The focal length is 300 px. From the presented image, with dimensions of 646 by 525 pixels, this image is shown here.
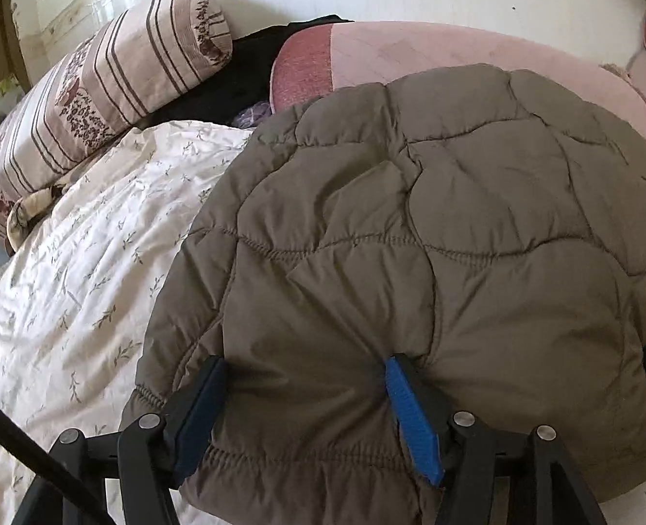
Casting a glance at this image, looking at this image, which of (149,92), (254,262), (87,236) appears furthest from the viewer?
(149,92)

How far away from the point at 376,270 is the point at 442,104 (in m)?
0.134

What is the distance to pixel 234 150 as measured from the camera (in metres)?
0.379

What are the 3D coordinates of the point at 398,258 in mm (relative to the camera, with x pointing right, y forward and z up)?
(33, 127, 2)

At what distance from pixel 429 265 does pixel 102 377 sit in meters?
0.225

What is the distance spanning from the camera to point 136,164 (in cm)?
40.0

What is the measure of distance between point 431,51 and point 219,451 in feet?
1.541

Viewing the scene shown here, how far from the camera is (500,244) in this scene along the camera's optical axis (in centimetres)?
11.6

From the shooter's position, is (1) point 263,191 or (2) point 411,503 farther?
(1) point 263,191

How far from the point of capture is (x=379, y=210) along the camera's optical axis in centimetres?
14.4

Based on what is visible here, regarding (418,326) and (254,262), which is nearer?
(418,326)

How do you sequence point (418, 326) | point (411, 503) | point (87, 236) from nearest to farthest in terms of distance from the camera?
1. point (411, 503)
2. point (418, 326)
3. point (87, 236)

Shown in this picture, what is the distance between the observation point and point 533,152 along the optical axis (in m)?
0.130

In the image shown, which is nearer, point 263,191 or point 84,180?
point 263,191

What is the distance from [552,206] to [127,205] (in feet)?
1.435

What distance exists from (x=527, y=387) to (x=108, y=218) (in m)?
0.456

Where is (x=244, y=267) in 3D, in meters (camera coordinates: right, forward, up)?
(-0.038, 0.141, -0.002)

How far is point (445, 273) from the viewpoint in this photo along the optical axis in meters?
0.120

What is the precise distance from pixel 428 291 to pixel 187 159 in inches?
15.32

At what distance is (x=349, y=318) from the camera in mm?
120

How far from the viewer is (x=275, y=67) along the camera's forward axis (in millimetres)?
408

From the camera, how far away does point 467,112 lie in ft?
0.527

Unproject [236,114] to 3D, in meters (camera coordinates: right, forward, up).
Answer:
(-0.144, 0.450, 0.255)
